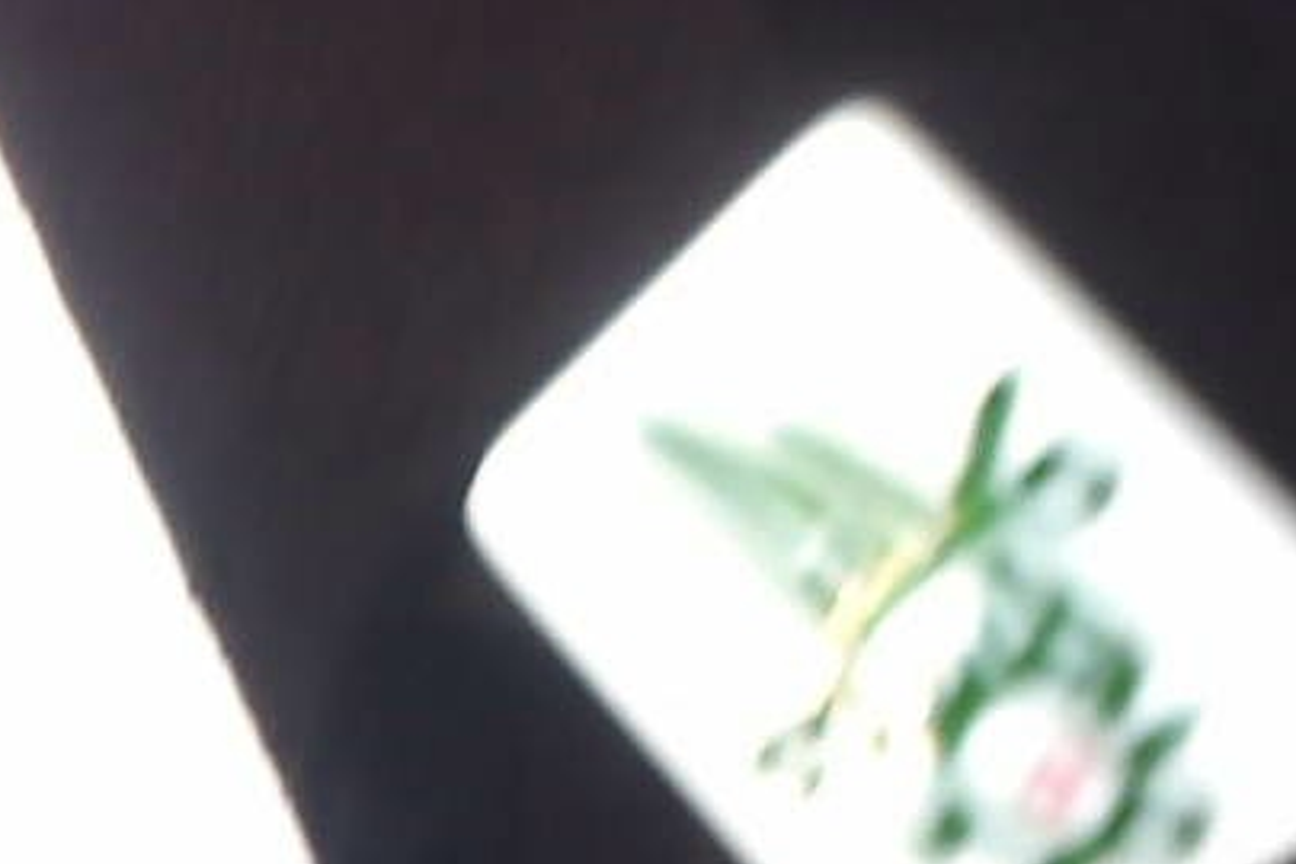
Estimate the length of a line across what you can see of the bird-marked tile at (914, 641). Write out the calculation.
True span: about 3.2 cm
Endpoints: (721, 830), (1173, 390)
Apparent span = sqrt((1173 - 721)^2 + (830 - 390)^2) = 631 px
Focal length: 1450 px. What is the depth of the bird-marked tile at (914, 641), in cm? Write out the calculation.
Depth = focal length * true span / apparent span = 1450 * 3.2 / 631 = 7.4 cm
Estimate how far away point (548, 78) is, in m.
0.101
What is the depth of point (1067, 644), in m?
0.070
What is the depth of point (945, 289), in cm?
7.1
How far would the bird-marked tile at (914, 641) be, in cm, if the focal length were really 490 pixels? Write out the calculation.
Depth = focal length * true span / apparent span = 490 * 3.2 / 631 = 2.5 cm
